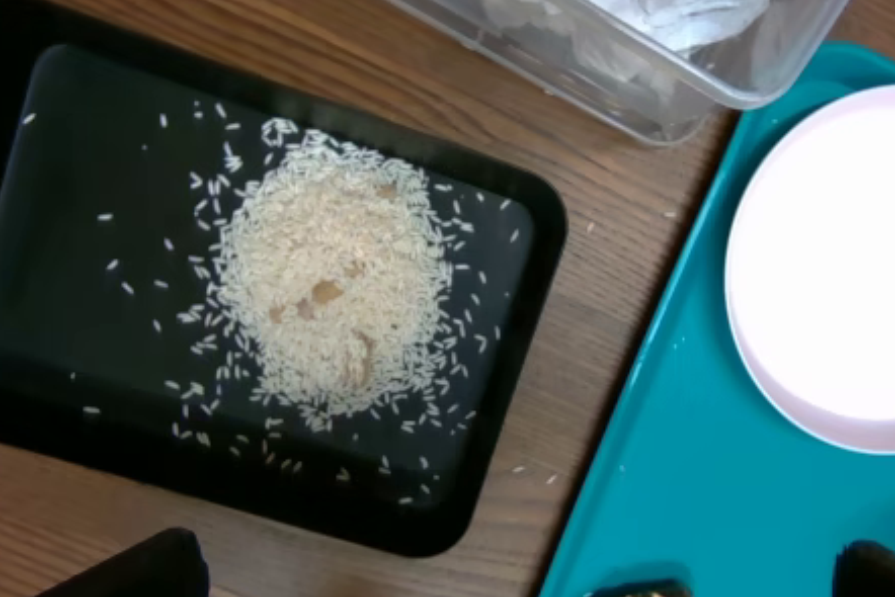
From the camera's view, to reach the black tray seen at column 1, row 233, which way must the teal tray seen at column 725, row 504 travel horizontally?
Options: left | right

left

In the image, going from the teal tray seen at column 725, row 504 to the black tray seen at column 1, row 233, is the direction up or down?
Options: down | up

up

